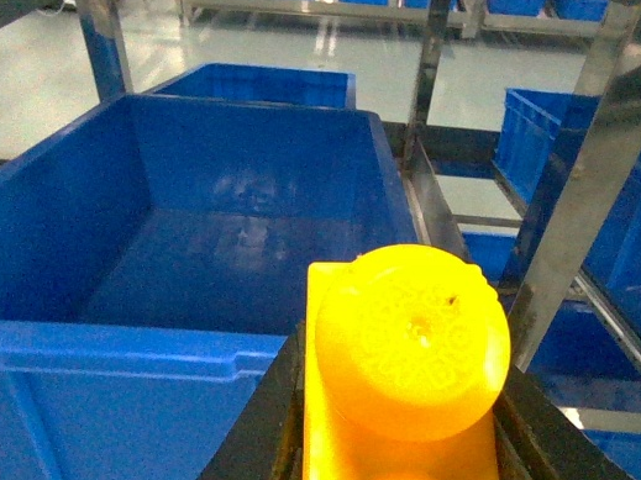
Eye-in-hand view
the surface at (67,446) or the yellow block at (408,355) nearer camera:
the yellow block at (408,355)
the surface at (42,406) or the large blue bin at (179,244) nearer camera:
the surface at (42,406)
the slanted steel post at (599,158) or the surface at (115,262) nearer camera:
the slanted steel post at (599,158)
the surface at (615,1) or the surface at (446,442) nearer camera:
the surface at (446,442)
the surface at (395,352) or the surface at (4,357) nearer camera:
the surface at (395,352)
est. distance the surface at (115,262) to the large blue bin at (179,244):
8.3 cm
